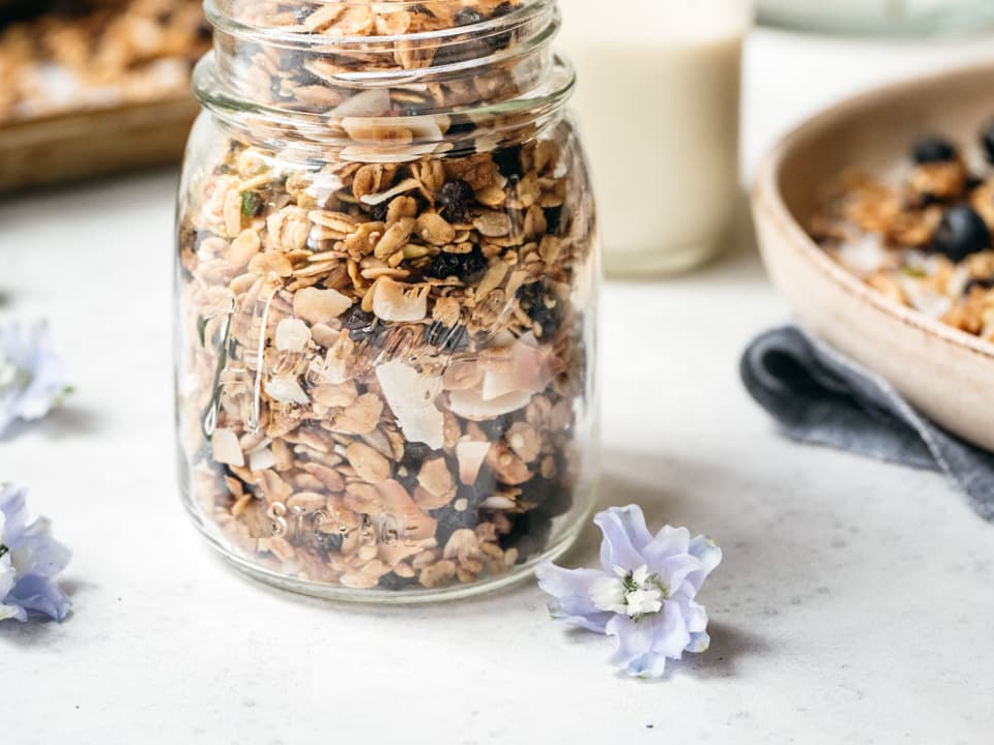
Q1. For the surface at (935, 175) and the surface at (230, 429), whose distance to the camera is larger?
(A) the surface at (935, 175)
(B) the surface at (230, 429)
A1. A

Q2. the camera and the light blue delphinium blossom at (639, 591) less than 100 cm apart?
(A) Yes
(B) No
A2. A

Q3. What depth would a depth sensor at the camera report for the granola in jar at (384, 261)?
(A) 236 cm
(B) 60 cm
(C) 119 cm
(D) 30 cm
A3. B

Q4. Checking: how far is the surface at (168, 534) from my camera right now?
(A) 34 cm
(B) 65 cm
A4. B

